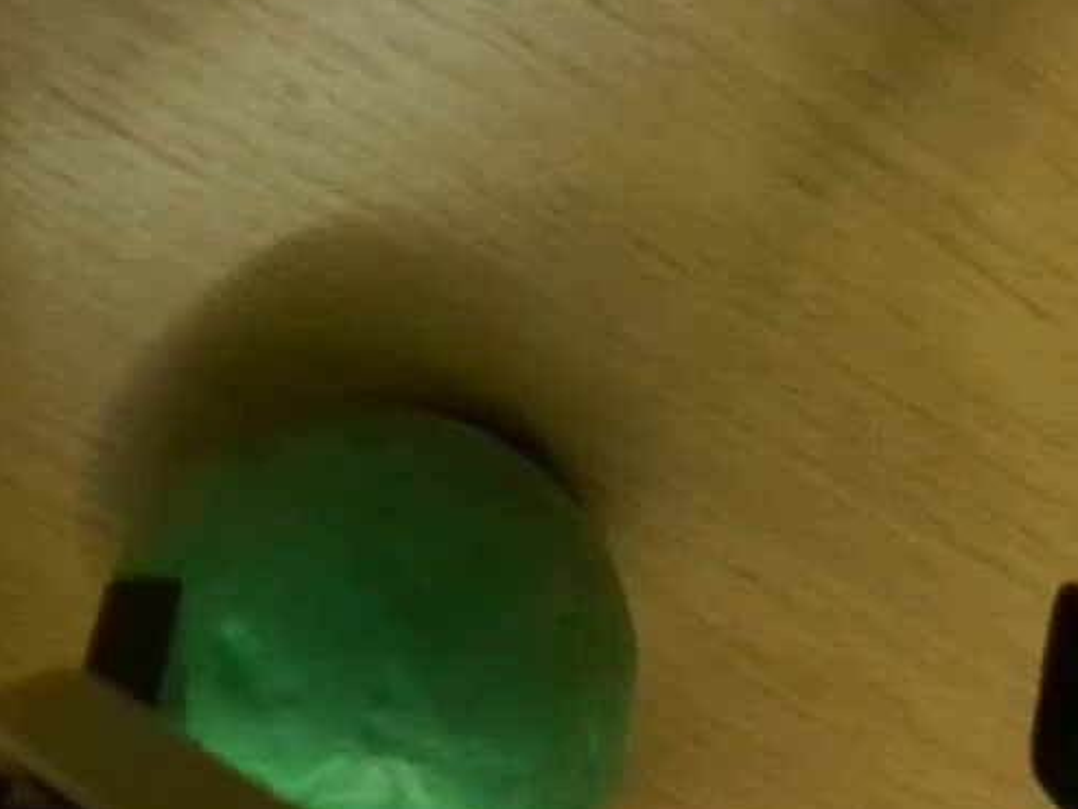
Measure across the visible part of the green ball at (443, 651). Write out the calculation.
True size: about 7.1 cm
Endpoints: (177, 484), (618, 761)
Size in pixels = sqrt((618 - 177)^2 + (761 - 484)^2) = 521 px
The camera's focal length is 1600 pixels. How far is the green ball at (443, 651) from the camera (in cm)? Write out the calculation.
Distance from the camera = focal length * true size / size in pixels = 1600 * 7.1 / 521 = 21.8 cm
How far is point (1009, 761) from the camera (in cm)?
28.7
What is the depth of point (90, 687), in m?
0.12
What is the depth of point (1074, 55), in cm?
20.4
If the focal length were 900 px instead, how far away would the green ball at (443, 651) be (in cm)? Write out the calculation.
Distance from the camera = focal length * true size / size in pixels = 900 * 7.1 / 521 = 12.3 cm
